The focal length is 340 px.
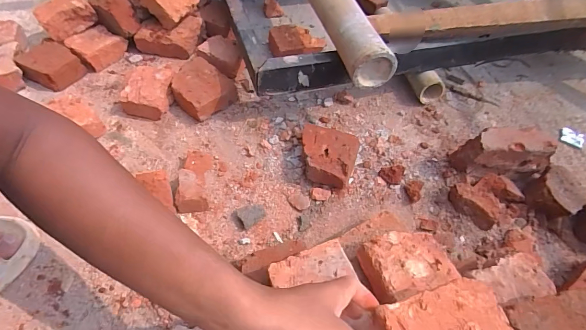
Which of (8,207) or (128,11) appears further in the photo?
(128,11)

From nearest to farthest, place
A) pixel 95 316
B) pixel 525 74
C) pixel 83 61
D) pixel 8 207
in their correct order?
1. pixel 95 316
2. pixel 8 207
3. pixel 83 61
4. pixel 525 74

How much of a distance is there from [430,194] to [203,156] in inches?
16.58

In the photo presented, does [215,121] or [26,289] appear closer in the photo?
[26,289]

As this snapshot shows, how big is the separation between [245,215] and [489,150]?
0.427 metres

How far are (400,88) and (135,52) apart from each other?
0.631m

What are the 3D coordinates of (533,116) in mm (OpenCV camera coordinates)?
(548, -110, 779)

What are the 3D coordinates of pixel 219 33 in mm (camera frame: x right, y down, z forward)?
(-178, -318, 823)

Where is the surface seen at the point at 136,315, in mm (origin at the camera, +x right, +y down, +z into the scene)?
(-221, 212, 482)

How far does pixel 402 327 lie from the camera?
12.71 inches

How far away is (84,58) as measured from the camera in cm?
72.8

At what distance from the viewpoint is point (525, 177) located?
2.124 ft

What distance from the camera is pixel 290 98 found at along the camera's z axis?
0.758 m

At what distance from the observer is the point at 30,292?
491 millimetres

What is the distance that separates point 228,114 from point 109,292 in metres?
0.390

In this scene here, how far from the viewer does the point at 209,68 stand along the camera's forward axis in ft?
2.362

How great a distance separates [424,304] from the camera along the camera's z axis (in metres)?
0.342

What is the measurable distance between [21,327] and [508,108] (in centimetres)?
99.2

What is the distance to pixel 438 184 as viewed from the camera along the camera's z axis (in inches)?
24.79

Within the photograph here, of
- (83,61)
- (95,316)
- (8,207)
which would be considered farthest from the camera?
(83,61)

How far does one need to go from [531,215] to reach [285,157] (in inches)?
17.94

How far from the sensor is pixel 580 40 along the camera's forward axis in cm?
82.0

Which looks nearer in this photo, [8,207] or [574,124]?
[8,207]
